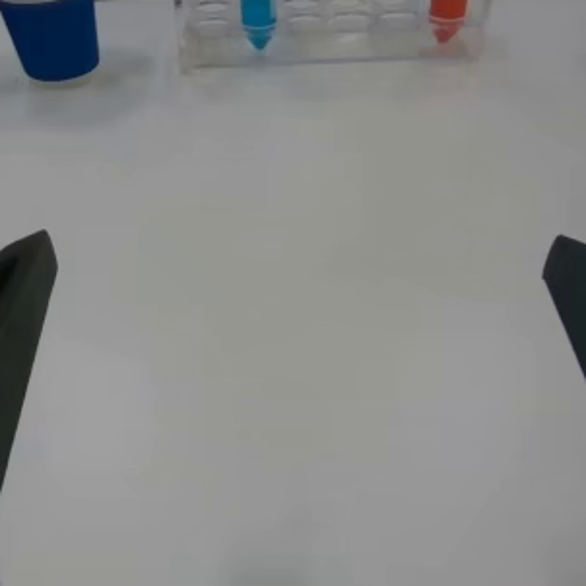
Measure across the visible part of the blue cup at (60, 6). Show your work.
Actual span ≈ 6.3 cm
Edges: (3, 15), (93, 2)
Apparent span = sqrt((93 - 3)^2 + (15 - 2)^2) = 91 px
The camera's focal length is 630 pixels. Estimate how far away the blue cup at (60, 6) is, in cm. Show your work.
Depth = focal length * actual span / apparent span = 630 * 6.3 / 91 = 43.6 cm
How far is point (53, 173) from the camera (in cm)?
39.2
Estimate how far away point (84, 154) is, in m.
0.409
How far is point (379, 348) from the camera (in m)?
0.283
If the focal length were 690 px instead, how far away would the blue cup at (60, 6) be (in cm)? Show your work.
Depth = focal length * actual span / apparent span = 690 * 6.3 / 91 = 47.8 cm
